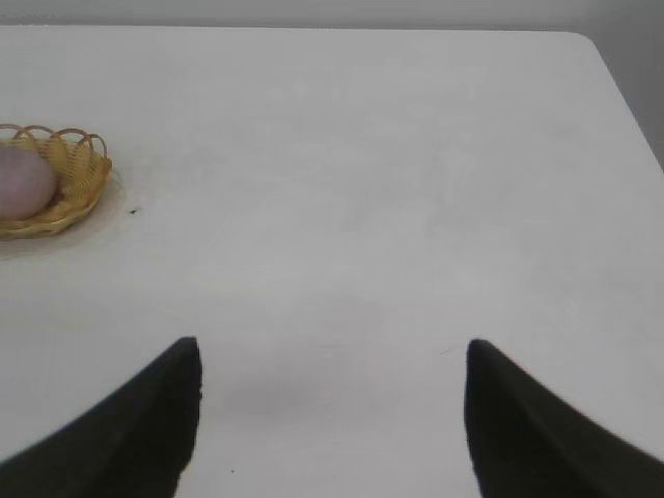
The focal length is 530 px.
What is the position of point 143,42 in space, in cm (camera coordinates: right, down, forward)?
(-22.5, -23.0, 63.0)

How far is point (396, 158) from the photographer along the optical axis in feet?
1.612

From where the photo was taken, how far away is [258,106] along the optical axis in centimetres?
54.5

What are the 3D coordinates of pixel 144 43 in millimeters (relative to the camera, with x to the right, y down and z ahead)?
(-223, -228, 628)

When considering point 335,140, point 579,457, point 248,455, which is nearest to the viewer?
point 579,457

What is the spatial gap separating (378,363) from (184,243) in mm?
186

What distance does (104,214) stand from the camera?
0.454 m

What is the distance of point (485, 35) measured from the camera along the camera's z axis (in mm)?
636

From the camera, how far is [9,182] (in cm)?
41.6

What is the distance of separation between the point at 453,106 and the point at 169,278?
0.325 metres

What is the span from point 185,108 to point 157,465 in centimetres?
49.8

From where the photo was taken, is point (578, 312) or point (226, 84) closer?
point (578, 312)

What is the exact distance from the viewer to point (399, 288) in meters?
0.396

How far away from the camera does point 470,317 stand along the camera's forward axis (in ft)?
1.243

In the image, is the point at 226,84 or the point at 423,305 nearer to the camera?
the point at 423,305

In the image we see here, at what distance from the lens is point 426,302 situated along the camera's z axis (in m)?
0.388

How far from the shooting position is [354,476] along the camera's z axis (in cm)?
31.1

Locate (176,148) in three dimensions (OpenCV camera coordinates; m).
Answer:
(-0.149, -0.084, 0.503)

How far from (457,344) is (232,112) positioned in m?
0.325

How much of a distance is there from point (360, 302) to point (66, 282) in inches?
8.78

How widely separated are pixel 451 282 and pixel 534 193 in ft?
0.416

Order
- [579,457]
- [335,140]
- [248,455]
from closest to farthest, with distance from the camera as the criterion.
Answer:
[579,457] < [248,455] < [335,140]
